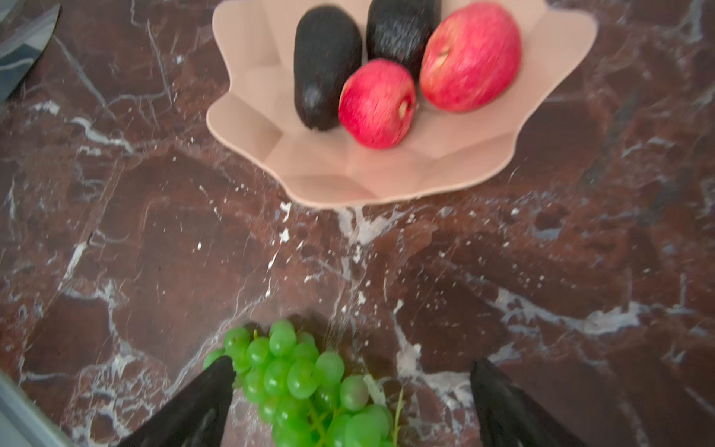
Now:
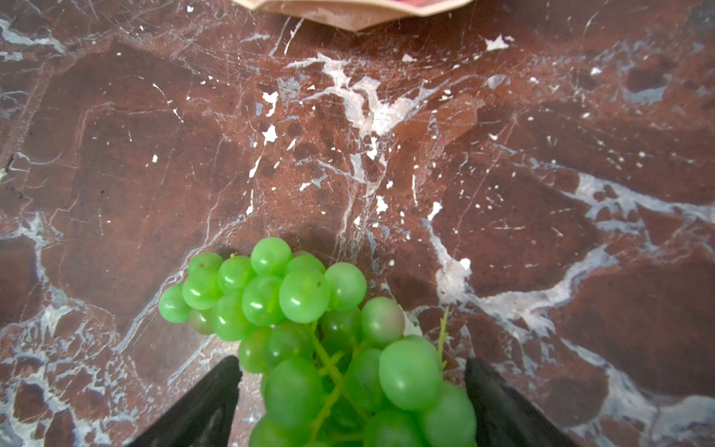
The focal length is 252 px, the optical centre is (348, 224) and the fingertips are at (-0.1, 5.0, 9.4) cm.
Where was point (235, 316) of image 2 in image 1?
[259, 387]
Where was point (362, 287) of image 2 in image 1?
[341, 370]
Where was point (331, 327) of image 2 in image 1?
[320, 395]
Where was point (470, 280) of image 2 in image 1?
[420, 360]
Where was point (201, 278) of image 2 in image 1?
[234, 351]
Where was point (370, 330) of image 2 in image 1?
[345, 402]
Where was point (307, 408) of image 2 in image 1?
out of view
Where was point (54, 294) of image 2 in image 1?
[122, 345]
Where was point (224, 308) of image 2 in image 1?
[251, 380]
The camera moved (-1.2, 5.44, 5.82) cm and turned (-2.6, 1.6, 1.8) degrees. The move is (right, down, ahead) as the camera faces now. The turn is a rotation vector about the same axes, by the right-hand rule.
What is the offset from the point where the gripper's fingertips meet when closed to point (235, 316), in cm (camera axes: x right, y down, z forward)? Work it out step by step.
Match in image 1: (259, 387)
Lens distortion: small, but non-square pixels can throw off triangulation
Estimated depth ≈ 10.0 cm
Right of the camera ≈ -4.5 cm
Down from the camera ≈ 3.4 cm
From the fingertips = (right, down, depth) - fingertips = (-4.5, 3.4, 10.0) - (-0.1, 5.0, 9.4) = (-4.4, -1.6, 0.6) cm
Between the fingers? maybe
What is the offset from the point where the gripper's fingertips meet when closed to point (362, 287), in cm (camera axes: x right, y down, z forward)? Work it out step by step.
Match in image 1: (341, 370)
Lens distortion: small, but non-square pixels can throw off triangulation
Estimated depth ≈ 10.3 cm
Right of the camera ≈ 0.6 cm
Down from the camera ≈ 2.4 cm
From the fingertips = (right, down, depth) - fingertips = (0.6, 2.4, 10.3) - (-0.1, 5.0, 9.4) = (0.7, -2.6, 0.9) cm
Between the fingers? no
